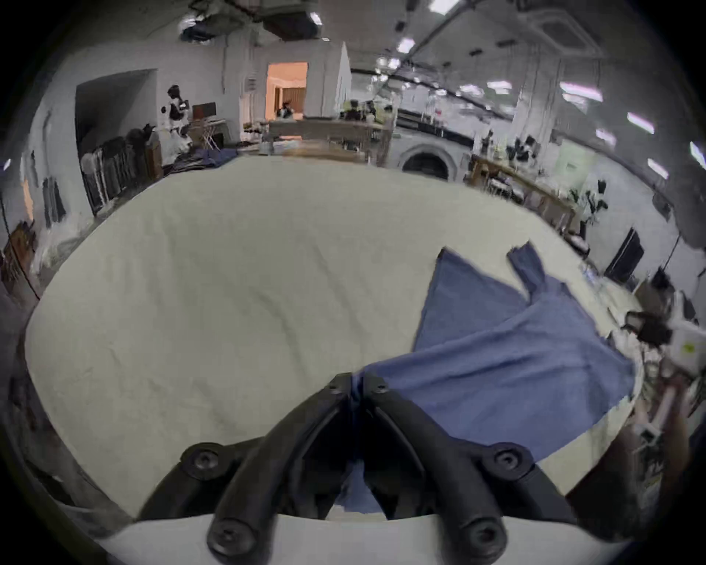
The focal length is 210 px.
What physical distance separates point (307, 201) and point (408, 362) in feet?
1.344

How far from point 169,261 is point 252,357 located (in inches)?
9.19

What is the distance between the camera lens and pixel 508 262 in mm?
404

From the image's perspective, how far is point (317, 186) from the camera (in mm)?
533

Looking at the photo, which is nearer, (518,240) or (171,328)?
(171,328)

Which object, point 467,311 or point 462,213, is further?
point 462,213

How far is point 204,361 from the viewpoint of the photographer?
0.167 meters

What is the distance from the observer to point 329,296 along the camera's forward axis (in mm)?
256

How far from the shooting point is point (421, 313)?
25.6 centimetres

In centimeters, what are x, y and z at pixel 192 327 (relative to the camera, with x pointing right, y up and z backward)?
(-18.4, -5.1, -19.0)

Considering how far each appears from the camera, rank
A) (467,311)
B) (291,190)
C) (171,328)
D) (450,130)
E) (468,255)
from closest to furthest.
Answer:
(171,328)
(467,311)
(468,255)
(291,190)
(450,130)

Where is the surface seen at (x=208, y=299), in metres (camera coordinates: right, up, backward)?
(-0.179, -0.021, -0.220)

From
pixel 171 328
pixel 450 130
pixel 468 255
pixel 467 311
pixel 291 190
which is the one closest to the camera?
pixel 171 328

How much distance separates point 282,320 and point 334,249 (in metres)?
0.147

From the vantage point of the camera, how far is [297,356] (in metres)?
0.195

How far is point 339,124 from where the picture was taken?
1092 millimetres

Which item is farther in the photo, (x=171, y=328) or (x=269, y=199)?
(x=269, y=199)

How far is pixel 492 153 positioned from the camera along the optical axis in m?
4.619

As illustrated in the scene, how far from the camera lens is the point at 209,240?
29.8 centimetres

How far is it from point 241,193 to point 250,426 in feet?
1.665

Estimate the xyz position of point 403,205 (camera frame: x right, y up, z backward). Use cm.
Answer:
(13.4, 20.6, -52.0)

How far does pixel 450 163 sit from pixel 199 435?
5.475 ft

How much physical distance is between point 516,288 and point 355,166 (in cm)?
76.0
